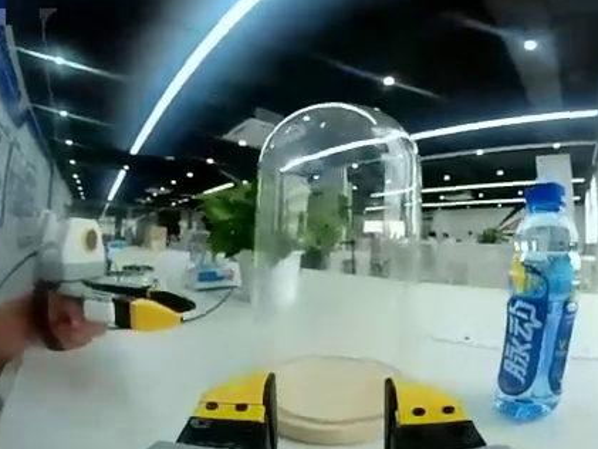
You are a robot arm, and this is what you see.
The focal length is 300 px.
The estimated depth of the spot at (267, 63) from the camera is 2.927 m.
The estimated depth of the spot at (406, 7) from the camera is 1.970 m.
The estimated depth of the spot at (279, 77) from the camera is 3.178 m.
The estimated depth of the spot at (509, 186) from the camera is 4.178 m.
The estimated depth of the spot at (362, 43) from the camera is 2.525 m.
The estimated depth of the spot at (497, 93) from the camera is 2.761 m.
